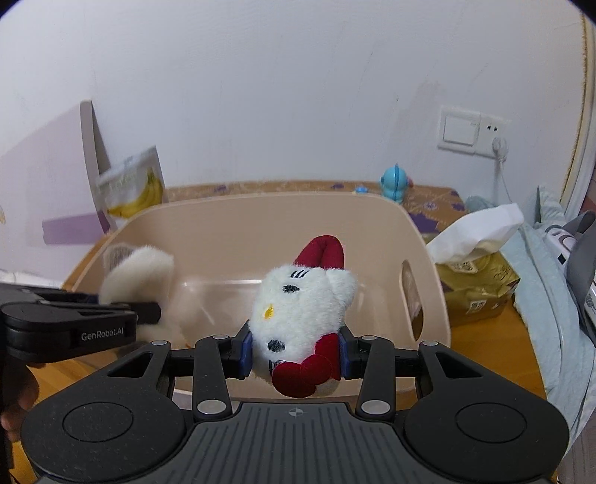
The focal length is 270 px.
How much distance separates the camera from the spot at pixel column 528, row 222? I need it in centimetres. Digits only. Answer: 51.7
Please report how much more distance separates the camera from the spot at pixel column 352, row 226 than from the spot at pixel column 390, row 348. I need it in centimetres. Digits only. Answer: 19.9
how far away is the spot at pixel column 173, row 100 from the spot at pixel column 352, row 226
I need it in centimetres. Digits only. Answer: 47.8
